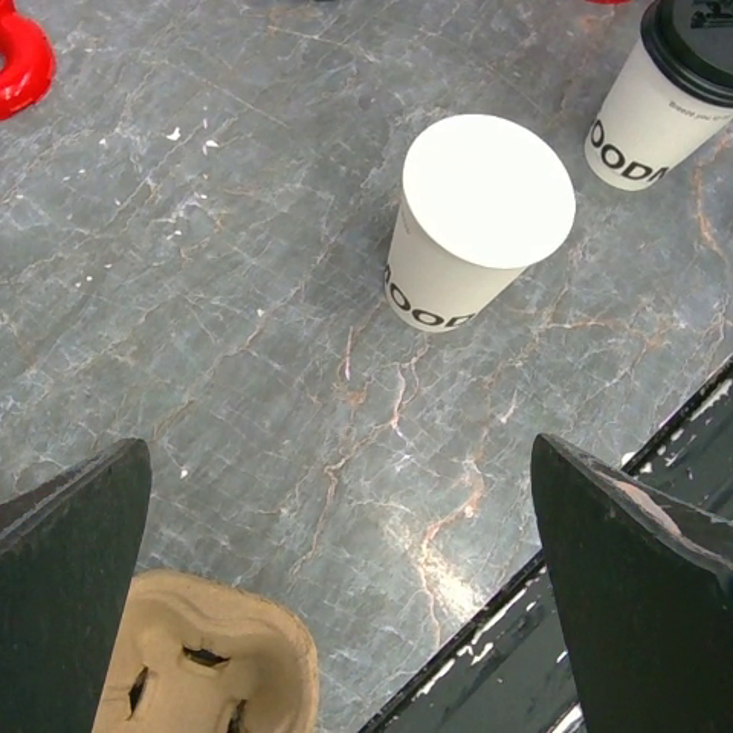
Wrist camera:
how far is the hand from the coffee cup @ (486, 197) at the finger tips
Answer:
about 21.5 centimeters
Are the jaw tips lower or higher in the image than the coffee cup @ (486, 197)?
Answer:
lower
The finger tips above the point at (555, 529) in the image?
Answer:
yes
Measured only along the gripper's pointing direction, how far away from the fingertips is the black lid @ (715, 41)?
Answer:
about 30.2 centimeters
